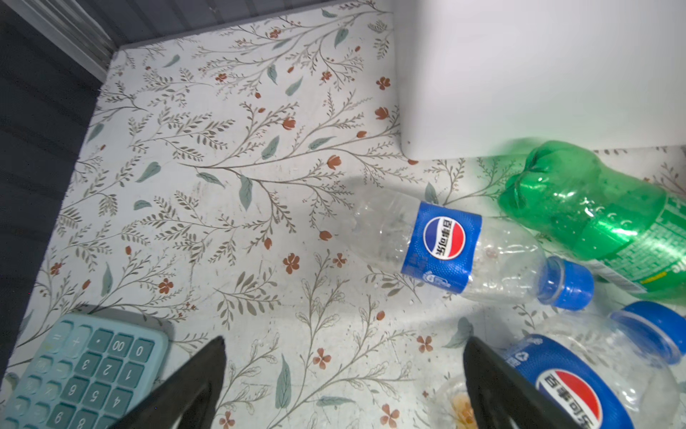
> which direction does the calculator need to be dragged to reach the green bottle at x=615, y=219, right or left?
right
> is the blue-labelled bottle at x=480, y=256 left of the gripper?
nope
> Picture-wise, does getting the calculator to the green bottle at x=615, y=219 require moving it down or up?
up
> Assuming the blue-labelled bottle at x=480, y=256 stays put, should the calculator be carried down or up in the picture to reach it?
up
